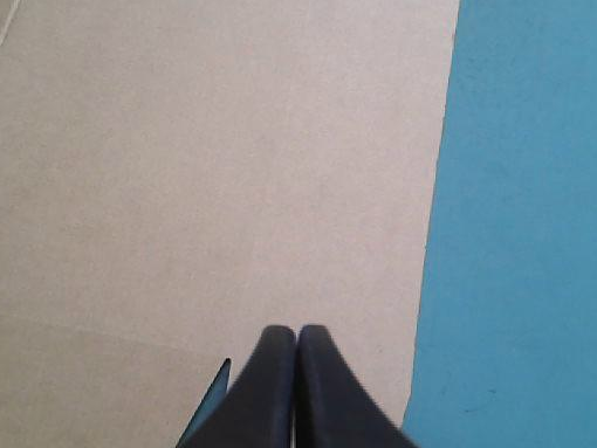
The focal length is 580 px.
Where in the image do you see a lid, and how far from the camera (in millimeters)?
[208, 138], 356 millimeters

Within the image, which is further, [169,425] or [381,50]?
[381,50]

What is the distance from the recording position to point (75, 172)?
1.123ft

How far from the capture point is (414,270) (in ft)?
1.12

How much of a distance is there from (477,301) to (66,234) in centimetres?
24.1

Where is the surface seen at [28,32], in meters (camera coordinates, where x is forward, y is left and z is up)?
(0.367, 0.172, 0.122)

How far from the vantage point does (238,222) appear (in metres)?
0.34

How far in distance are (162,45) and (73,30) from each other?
0.187ft

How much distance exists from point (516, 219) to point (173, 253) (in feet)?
0.69

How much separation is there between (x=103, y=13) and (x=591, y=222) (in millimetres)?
338

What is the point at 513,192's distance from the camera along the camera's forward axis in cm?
36.6

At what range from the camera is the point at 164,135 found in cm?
35.5

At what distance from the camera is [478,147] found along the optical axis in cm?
37.3

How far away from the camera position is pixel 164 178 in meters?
0.35

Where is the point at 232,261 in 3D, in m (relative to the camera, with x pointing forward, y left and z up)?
(0.335, 0.038, -0.022)

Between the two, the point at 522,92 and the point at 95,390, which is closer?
the point at 95,390

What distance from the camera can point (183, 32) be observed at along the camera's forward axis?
1.237 feet
